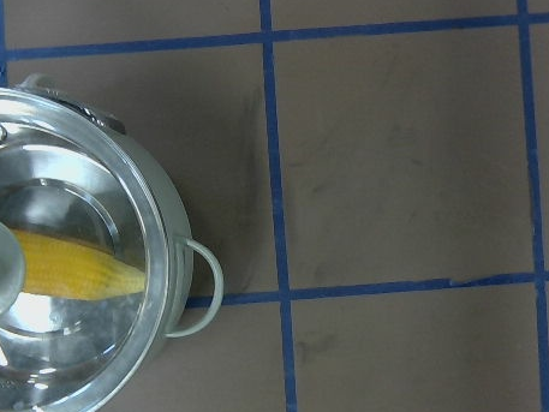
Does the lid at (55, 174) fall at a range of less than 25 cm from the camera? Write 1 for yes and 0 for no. 0
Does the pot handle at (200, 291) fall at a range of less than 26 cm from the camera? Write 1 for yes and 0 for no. 0
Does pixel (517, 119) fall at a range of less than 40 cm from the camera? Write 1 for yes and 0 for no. 0
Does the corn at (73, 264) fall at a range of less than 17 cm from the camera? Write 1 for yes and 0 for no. 0
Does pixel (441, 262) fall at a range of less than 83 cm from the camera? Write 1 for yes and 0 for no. 1
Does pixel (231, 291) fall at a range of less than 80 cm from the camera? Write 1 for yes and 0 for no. 1
